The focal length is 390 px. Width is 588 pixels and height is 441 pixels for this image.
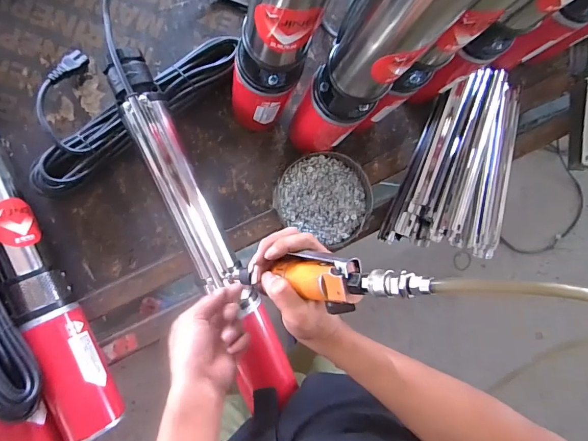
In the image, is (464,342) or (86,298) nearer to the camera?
(86,298)

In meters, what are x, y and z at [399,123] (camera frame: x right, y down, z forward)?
(0.170, -0.158, 0.642)

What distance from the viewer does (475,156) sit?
621 millimetres

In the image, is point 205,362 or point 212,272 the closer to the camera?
point 205,362

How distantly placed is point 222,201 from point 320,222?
150 millimetres

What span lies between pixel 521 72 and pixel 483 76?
0.13 m

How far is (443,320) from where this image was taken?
1.55 m

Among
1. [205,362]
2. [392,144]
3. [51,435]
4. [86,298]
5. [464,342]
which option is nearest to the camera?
[205,362]

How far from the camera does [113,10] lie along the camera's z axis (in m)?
0.57

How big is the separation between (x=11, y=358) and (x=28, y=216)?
0.18 meters

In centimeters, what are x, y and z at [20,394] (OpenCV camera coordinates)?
(-30.4, 19.4, 42.0)

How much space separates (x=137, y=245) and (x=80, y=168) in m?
0.13

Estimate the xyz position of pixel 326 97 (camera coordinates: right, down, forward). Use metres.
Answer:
(0.036, -0.136, 0.432)

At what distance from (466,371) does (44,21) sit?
175.7cm

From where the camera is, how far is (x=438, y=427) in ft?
1.32

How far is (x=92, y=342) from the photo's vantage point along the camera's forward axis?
1.655 ft

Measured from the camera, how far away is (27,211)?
1.640ft

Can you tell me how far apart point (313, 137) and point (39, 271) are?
399mm

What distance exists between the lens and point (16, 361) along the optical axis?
1.422 ft

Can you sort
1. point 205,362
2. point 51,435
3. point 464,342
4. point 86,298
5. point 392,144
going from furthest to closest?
point 464,342
point 392,144
point 86,298
point 51,435
point 205,362

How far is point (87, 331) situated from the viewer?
0.50 meters

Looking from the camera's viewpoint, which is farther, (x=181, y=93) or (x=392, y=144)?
(x=392, y=144)

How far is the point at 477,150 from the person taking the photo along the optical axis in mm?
622
